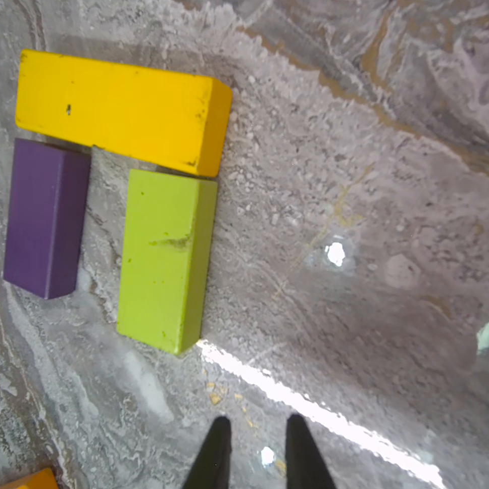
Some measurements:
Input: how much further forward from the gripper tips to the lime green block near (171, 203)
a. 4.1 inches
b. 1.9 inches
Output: b
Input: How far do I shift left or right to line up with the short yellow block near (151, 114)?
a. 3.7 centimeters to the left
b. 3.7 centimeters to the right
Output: a
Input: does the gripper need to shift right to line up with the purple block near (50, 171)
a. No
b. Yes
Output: a
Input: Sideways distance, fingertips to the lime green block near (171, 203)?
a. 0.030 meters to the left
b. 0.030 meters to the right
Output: a
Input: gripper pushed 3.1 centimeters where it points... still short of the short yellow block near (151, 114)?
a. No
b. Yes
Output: b
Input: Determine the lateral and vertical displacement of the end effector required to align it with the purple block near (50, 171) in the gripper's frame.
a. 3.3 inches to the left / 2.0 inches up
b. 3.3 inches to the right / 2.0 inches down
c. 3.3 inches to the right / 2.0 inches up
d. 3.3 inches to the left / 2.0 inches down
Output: a
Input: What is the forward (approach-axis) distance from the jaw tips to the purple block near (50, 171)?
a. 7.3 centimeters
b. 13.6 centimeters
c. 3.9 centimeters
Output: a
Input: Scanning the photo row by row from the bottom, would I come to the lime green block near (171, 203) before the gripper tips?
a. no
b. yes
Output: a
